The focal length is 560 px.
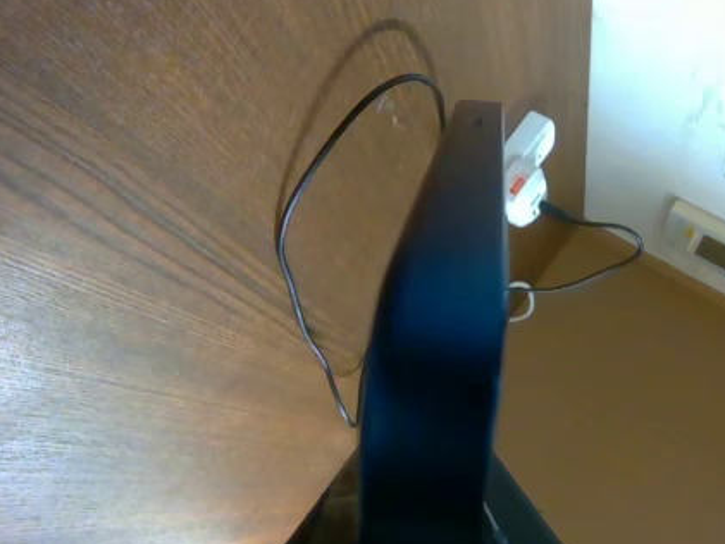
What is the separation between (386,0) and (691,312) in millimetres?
768

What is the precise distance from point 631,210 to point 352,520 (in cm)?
85.3

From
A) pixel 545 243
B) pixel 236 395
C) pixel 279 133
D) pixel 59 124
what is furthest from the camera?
pixel 545 243

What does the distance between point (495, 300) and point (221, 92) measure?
24.8 centimetres

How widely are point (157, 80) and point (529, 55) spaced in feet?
1.134

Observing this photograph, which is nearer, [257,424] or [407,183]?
[407,183]

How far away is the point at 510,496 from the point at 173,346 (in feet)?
1.028

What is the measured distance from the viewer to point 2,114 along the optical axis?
217 millimetres

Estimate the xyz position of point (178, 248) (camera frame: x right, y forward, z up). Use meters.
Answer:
(-0.097, 0.313, 0.012)

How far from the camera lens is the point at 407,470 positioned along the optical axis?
0.061m

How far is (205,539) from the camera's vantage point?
1.738 ft

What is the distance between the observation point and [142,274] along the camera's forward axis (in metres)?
0.305

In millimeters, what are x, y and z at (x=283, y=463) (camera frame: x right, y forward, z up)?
(-77, 567, -191)

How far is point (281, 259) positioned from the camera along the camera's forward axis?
0.380 meters

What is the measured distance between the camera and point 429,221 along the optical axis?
70 mm

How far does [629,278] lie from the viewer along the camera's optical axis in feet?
2.931

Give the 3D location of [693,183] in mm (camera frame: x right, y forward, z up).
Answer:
(406, 642, 109)

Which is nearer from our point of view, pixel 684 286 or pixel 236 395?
pixel 236 395

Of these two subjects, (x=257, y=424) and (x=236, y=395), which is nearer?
(x=236, y=395)

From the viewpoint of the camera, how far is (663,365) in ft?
2.721

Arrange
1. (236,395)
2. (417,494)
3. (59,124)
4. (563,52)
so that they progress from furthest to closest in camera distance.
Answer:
(563,52), (236,395), (59,124), (417,494)

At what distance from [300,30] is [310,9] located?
0.037 ft

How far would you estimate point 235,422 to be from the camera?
45.5 cm
